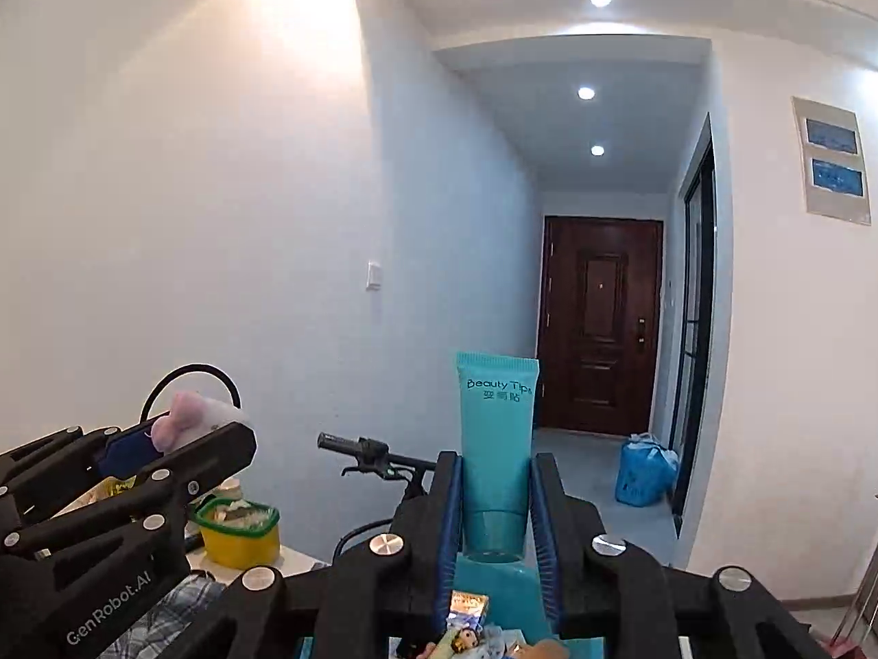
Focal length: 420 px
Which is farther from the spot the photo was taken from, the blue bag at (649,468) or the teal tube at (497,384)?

the blue bag

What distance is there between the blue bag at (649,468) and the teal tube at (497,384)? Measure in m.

2.665m

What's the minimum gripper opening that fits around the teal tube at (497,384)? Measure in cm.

1.9cm

